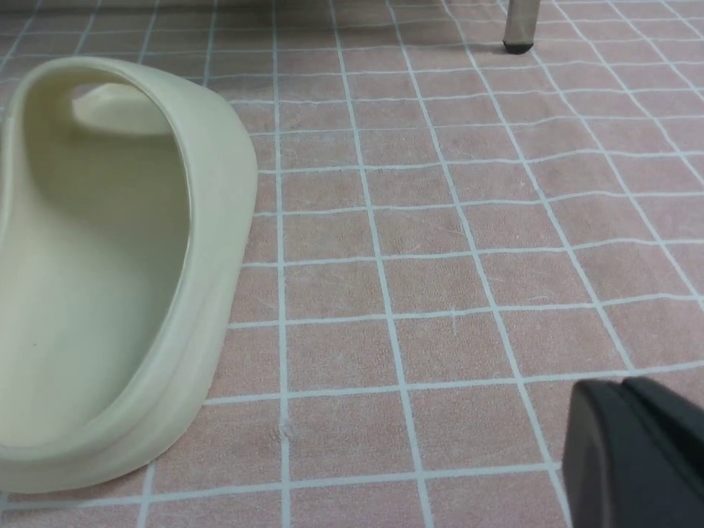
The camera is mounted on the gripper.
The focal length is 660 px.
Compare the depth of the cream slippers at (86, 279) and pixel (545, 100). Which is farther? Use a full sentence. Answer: Of the cream slippers at (86, 279) and pixel (545, 100), the more remote from the camera is pixel (545, 100).
